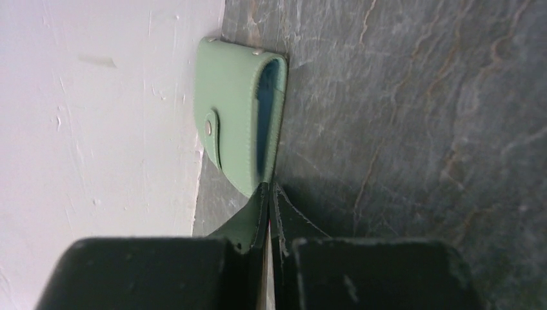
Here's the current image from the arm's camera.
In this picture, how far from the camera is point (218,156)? 186 mm
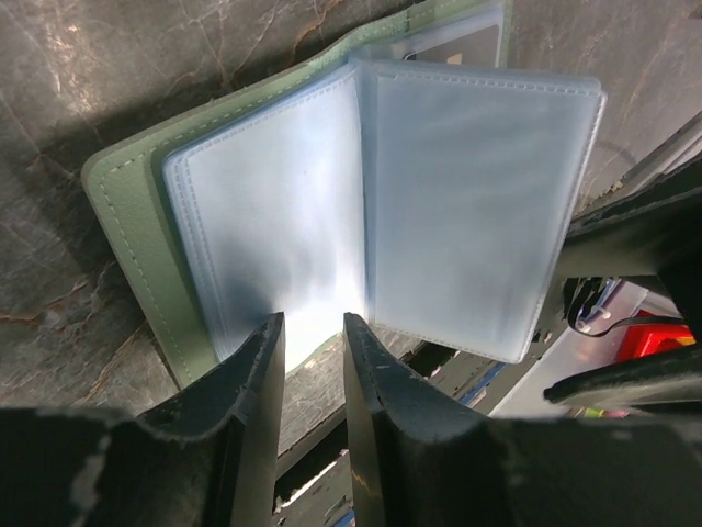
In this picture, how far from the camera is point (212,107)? 101 mm
